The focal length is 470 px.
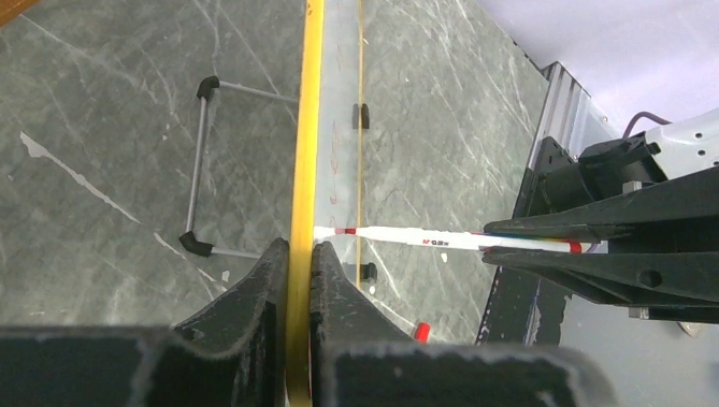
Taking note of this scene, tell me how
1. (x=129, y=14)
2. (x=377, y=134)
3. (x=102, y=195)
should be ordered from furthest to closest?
(x=377, y=134)
(x=129, y=14)
(x=102, y=195)

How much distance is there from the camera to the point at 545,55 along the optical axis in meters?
0.809

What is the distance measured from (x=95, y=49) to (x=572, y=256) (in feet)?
1.203

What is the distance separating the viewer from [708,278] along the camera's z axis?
20.8 centimetres

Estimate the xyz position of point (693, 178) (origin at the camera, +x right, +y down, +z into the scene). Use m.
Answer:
(0.151, -0.011, 0.220)

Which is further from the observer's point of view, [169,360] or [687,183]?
[687,183]

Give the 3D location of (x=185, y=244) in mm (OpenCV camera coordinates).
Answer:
(-133, 31, 346)

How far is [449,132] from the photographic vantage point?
0.581 metres

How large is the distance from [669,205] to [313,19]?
185 millimetres

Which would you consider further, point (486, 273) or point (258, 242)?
point (486, 273)

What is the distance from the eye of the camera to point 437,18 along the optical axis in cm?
64.5

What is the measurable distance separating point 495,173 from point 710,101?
0.425m

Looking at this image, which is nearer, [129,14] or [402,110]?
[129,14]

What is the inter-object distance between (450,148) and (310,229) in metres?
0.465

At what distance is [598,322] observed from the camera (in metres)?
0.631

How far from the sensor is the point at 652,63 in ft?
2.475

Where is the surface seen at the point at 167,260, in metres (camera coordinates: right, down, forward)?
(-0.144, 0.043, 0.336)

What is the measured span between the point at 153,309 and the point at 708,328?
0.895 metres

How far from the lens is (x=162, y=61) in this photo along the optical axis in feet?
1.252

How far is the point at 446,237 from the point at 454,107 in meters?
0.373

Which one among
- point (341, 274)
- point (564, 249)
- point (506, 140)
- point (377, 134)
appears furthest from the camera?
point (506, 140)

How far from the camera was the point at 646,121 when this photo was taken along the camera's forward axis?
2.716 feet

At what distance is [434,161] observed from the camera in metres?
0.546
